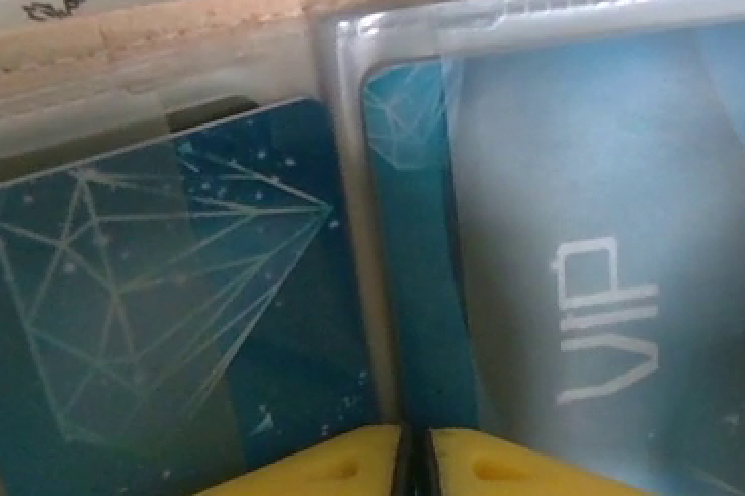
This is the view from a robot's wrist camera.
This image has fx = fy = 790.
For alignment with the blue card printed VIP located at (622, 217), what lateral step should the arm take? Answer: right by 0.8 in
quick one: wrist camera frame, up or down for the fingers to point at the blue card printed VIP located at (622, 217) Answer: up
